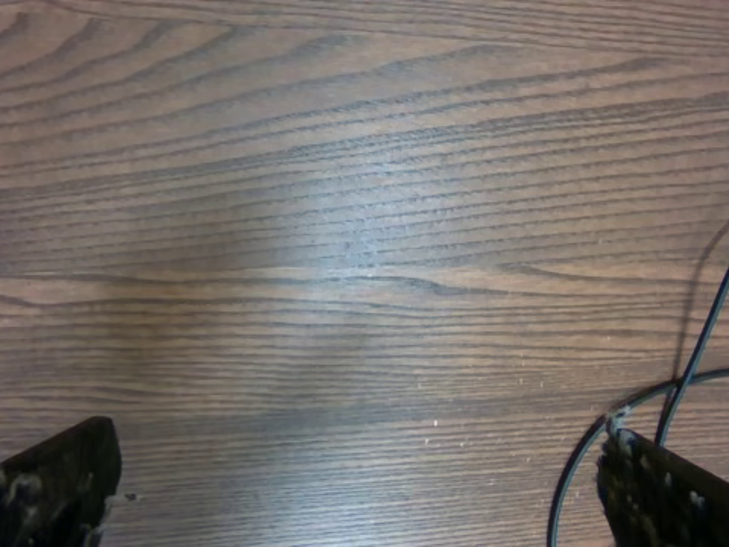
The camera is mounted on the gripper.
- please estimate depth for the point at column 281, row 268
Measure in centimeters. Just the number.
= 25.0
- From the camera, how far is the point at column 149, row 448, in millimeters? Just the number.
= 240
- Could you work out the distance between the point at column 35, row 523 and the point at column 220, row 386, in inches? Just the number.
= 6.9
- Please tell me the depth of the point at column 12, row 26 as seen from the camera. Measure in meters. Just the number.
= 0.226
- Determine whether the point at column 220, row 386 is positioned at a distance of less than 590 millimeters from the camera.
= yes
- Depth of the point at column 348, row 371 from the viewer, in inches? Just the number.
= 10.1
